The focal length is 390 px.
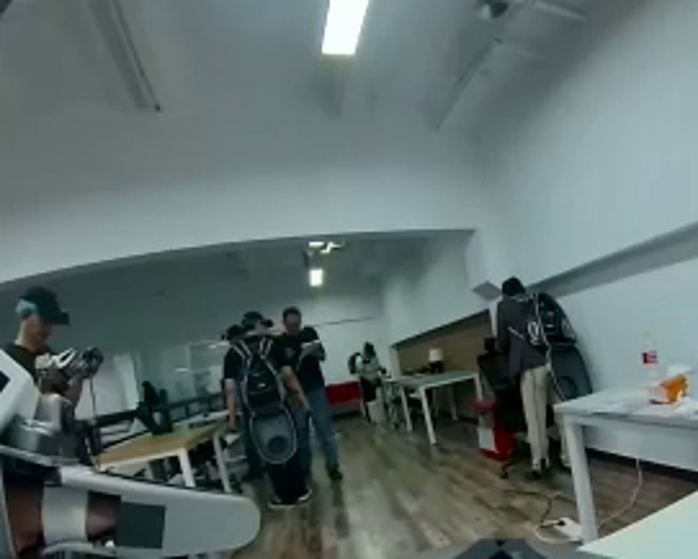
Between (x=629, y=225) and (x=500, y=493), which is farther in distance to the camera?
(x=500, y=493)

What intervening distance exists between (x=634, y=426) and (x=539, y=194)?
202.9 cm

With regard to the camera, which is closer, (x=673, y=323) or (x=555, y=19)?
(x=673, y=323)

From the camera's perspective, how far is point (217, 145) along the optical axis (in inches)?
129.47

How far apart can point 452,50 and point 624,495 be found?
10.453 feet

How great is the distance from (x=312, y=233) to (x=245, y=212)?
0.54 m

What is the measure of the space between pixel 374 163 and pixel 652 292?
238.2cm

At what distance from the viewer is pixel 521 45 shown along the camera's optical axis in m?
2.30

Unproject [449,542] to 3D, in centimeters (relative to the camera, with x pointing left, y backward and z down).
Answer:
(-42.2, -168.1, 134.0)

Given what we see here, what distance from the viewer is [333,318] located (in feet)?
19.28

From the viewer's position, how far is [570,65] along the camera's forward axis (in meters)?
2.10

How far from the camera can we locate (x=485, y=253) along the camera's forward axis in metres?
3.15

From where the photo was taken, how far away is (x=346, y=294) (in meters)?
5.92

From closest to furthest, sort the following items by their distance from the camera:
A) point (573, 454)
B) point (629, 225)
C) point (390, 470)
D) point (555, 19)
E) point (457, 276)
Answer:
1. point (573, 454)
2. point (629, 225)
3. point (555, 19)
4. point (390, 470)
5. point (457, 276)

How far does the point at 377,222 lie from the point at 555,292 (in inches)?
59.12

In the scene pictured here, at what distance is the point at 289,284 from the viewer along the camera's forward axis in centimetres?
595.0

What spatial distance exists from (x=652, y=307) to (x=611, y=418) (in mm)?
1083

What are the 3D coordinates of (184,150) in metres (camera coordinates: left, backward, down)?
(1.329, -3.273, -1.014)

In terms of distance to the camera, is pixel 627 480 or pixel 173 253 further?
pixel 173 253

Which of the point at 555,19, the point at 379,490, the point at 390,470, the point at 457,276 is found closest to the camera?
the point at 555,19

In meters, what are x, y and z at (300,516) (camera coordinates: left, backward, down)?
(0.443, -2.534, 1.598)

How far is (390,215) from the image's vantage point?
3.25 meters

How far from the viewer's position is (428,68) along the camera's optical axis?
291.1 cm
